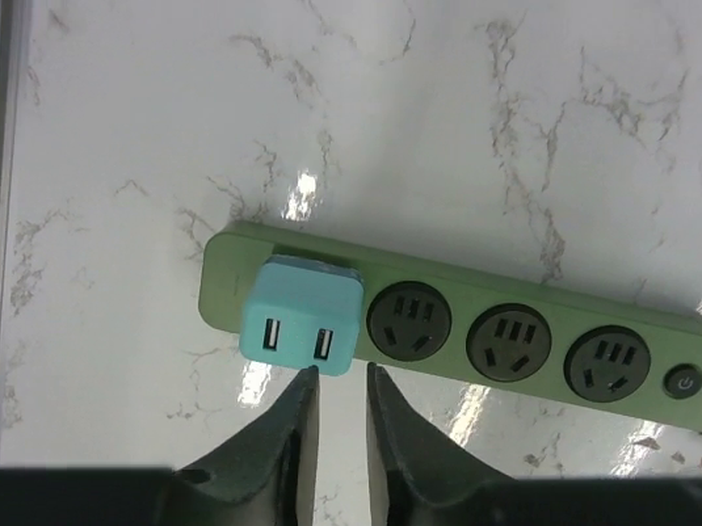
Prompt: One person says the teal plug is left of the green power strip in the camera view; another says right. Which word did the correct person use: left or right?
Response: left

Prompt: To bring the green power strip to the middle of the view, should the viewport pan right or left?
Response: right

